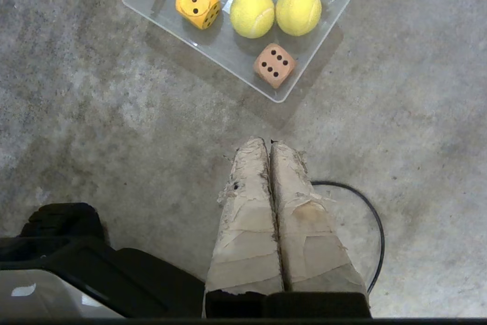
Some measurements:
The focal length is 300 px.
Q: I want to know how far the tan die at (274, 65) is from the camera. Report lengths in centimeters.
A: 42.6 centimeters.
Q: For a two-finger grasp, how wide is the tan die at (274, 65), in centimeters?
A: 5.1 centimeters.
